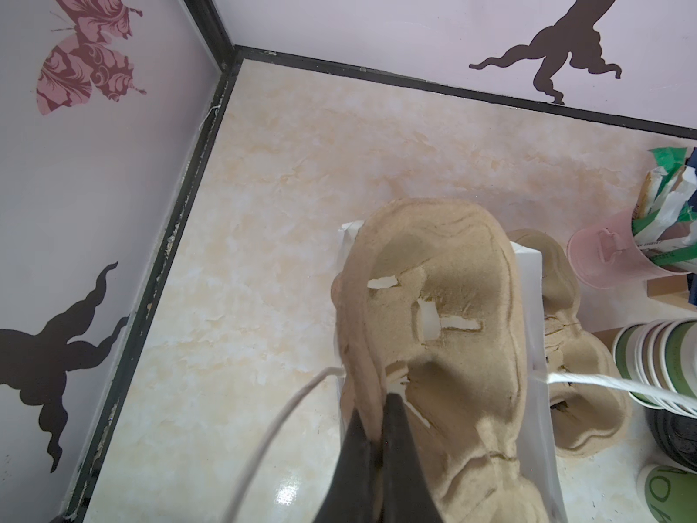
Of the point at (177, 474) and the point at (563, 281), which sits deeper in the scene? point at (177, 474)
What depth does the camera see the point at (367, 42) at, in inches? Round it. 20
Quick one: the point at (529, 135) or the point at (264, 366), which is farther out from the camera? point at (529, 135)
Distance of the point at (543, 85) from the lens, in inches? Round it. 20
